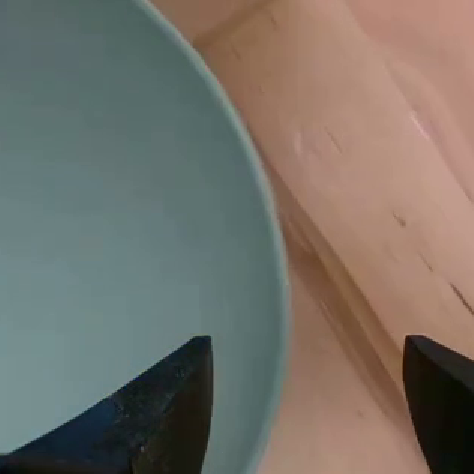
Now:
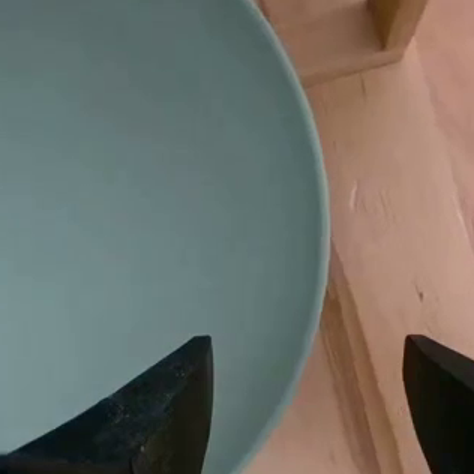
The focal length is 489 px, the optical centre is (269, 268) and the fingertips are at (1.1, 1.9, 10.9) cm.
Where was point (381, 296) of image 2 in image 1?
[361, 236]
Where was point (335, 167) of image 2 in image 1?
[269, 120]
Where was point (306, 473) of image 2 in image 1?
[338, 436]
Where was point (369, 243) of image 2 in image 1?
[331, 184]
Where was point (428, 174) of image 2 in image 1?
[369, 90]
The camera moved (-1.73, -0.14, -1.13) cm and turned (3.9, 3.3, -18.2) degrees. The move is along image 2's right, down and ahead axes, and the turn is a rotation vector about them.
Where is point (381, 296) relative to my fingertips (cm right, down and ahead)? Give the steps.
In image 1: (361, 236)
Lens distortion: small
Corrected for the turn = (361, 236) rotated by (-3.9, -3.3, 18.2) degrees = (333, 295)
Parallax in x = 333 − 381 = -48 px
Pixels from centre = 333 − 269 = 64 px
Depth = (focal length × move right − pixels from centre × move ahead) ÷ parallax = (489 × (-1.73) − 64 × (-1.13)) ÷ (-48) = (-845.97 − (-72.32)) ÷ (-48) = -773.65 ÷ (-48) = 16.1 cm
Right of the camera = (x − centre x) × depth ÷ focal length = (381 − 269) × 16.1 ÷ 489 = 3.7 cm
Down from the camera = (y − centre y) × depth ÷ focal length = (296 − 268) × 16.1 ÷ 489 = 0.9 cm
Offset = (right, down, depth) − fingertips = (3.7, 0.9, 16.1) − (1.1, 1.9, 10.9) = (2.6, -1.0, 5.2) cm
Would the fingertips close on that exact spot? no
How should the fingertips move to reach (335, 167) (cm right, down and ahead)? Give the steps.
In image 1: (269, 120)
Lens distortion: small
Corrected for the turn = (269, 120) rotated by (-3.9, -3.3, 18.2) degrees = (282, 158)
Parallax in x = 282 − 335 = -53 px
Pixels from centre = 282 − 269 = 13 px
Depth = (focal length × move right − pixels from centre × move ahead) ÷ parallax = (489 × (-1.73) − 13 × (-1.13)) ÷ (-53) = (-845.97 − (-14.69)) ÷ (-53) = -831.28 ÷ (-53) = 15.7 cm
Right of the camera = (x − centre x) × depth ÷ focal length = (335 − 269) × 15.7 ÷ 489 = 2.1 cm
Down from the camera = (y − centre y) × depth ÷ focal length = (167 − 268) × 15.7 ÷ 489 = -3.2 cm
Offset = (right, down, depth) − fingertips = (2.1, -3.2, 15.7) − (1.1, 1.9, 10.9) = (1.0, -5.1, 4.8) cm
Would the fingertips close on that exact spot? no
